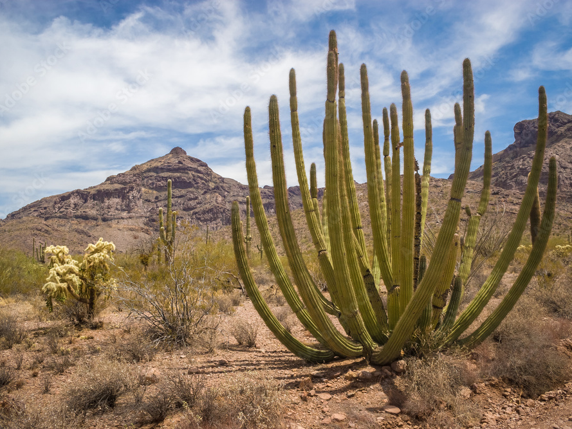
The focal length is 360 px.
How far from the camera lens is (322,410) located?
3943 mm

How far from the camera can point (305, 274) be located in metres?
4.68

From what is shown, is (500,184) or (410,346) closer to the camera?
(410,346)

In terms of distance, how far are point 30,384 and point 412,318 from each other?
5403 mm

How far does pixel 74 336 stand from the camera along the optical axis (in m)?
7.51

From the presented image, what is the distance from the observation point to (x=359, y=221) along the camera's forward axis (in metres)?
5.76

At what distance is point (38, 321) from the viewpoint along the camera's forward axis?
29.2ft

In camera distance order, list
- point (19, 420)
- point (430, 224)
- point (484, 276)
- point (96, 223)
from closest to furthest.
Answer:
point (19, 420), point (484, 276), point (430, 224), point (96, 223)

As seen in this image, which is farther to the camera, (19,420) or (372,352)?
(372,352)

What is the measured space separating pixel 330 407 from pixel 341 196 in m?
2.60

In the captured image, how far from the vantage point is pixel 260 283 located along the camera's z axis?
14308 millimetres

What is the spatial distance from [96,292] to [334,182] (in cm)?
709

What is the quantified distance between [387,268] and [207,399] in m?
3.09

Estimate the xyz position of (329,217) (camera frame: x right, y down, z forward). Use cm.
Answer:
(55, 4, 454)

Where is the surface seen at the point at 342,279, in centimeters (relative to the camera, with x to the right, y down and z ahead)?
(73, 84, 461)

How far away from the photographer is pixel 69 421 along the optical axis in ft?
12.2

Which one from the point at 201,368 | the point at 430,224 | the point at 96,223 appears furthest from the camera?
the point at 96,223

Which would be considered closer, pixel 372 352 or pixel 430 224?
pixel 372 352

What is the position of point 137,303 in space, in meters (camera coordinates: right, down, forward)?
(-3.56, 2.14, 8.51)

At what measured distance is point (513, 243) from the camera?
208 inches

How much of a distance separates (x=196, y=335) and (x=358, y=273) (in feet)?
12.6

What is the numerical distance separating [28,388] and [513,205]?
143 feet

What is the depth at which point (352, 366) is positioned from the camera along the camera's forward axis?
4.92m
